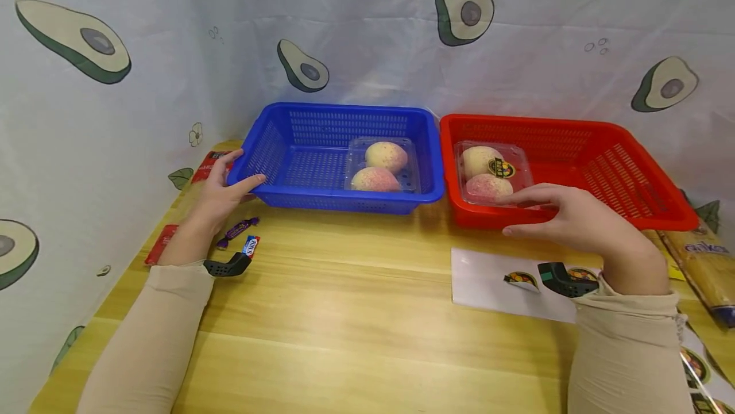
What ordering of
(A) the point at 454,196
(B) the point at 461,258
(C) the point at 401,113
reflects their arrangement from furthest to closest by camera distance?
(C) the point at 401,113 → (B) the point at 461,258 → (A) the point at 454,196

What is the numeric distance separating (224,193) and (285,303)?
0.207m

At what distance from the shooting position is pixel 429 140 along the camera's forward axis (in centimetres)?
49.7

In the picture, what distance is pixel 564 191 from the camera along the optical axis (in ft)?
1.045

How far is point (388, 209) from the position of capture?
48.7 centimetres

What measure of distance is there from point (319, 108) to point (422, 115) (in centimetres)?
21.5

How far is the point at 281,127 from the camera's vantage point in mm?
584

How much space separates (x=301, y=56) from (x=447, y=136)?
0.997 feet

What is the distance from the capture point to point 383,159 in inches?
20.03

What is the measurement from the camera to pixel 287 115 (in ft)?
1.896

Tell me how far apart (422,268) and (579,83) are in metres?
0.450

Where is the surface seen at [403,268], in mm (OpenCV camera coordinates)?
(78, 114, 446)

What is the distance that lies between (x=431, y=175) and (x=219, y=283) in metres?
0.400

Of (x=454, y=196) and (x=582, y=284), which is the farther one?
(x=454, y=196)

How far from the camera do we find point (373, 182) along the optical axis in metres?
0.460

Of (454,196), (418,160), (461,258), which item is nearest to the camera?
(454,196)

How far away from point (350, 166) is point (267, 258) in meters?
0.235

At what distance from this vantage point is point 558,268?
324 millimetres

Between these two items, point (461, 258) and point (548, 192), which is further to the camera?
point (461, 258)

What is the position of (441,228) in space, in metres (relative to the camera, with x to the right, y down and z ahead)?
(0.156, 0.044, 0.494)

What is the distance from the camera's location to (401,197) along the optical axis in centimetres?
41.8

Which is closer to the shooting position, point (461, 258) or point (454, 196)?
point (454, 196)

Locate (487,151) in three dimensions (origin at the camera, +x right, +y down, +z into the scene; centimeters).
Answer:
(24.4, -11.4, 50.0)
